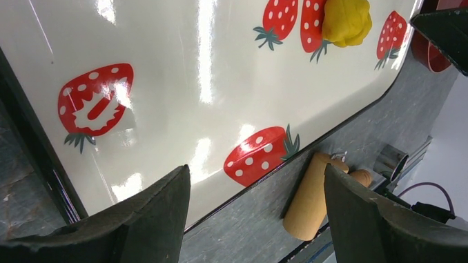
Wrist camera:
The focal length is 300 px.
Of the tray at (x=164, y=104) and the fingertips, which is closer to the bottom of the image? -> the fingertips
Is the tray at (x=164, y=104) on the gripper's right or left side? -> left
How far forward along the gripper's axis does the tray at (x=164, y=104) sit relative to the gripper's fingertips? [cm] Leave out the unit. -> 3.6
